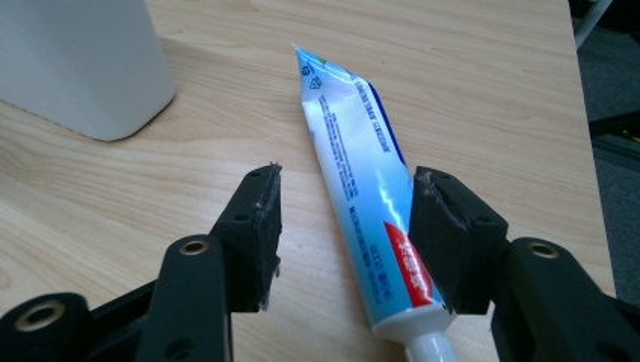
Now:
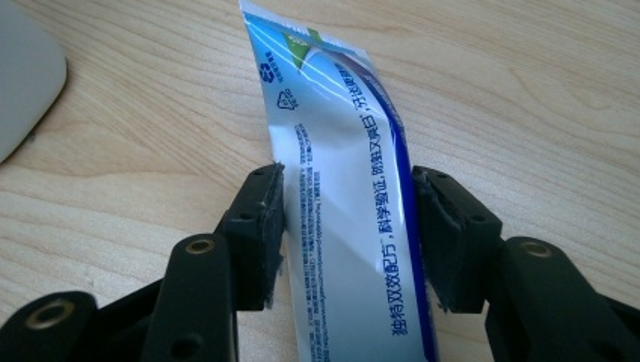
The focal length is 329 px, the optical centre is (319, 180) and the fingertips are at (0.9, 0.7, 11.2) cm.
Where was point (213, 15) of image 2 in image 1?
[260, 71]
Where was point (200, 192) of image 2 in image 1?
[257, 145]
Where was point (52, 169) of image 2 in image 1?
[161, 138]
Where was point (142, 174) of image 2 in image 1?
[220, 138]
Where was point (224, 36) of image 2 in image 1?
[268, 79]
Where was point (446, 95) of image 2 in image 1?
[395, 101]
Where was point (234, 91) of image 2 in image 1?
[276, 101]
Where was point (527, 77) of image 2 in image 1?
[434, 93]
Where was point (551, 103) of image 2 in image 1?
[449, 103]
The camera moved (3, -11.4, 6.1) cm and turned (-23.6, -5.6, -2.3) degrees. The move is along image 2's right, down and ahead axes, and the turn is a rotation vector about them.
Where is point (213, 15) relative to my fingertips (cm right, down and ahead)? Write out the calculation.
Match in image 1: (260, 71)
Lens distortion: small
Corrected for the turn = (260, 71) rotated by (23.6, 5.6, 2.3) degrees = (290, -115)
Disparity in y = -115 - 15 = -130 px
Pixels from centre = -115 - 180 = -295 px
Depth = (focal length * move down - pixels from centre * move ahead) / disparity = (329 * (-11.4) - (-295) * 6.1) / (-130) = (-3750.6 - (-1799.5)) / (-130) = -1951.1 / (-130) = 15.0 cm
Right of the camera = (x - centre x) * depth / focal length = (213 - 319) * 15.0 / 329 = -4.8 cm
Down from the camera = (y - centre y) * depth / focal length = (15 - 180) * 15.0 / 329 = -7.5 cm
From the fingertips = (right, down, depth) - fingertips = (-4.8, -7.5, 15.0) - (0.9, 0.7, 11.2) = (-5.7, -8.2, 3.8) cm
Is that point where the fingertips would close? no
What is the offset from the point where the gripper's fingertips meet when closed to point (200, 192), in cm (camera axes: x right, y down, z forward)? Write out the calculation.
Match in image 1: (257, 145)
Lens distortion: small
Corrected for the turn = (257, 145) rotated by (23.6, 5.6, 2.3) degrees = (288, -8)
Disparity in y = -8 - 192 = -200 px
Pixels from centre = -8 - 180 = -188 px
Depth = (focal length * move down - pixels from centre * move ahead) / disparity = (329 * (-11.4) - (-188) * 6.1) / (-200) = (-3750.6 - (-1146.8)) / (-200) = -2603.8 / (-200) = 13.0 cm
Right of the camera = (x - centre x) * depth / focal length = (200 - 319) * 13.0 / 329 = -4.7 cm
Down from the camera = (y - centre y) * depth / focal length = (192 - 180) * 13.0 / 329 = 0.5 cm
From the fingertips = (right, down, depth) - fingertips = (-4.7, 0.5, 13.0) - (0.9, 0.7, 11.2) = (-5.6, -0.2, 1.8) cm
Is that point where the fingertips would close? no
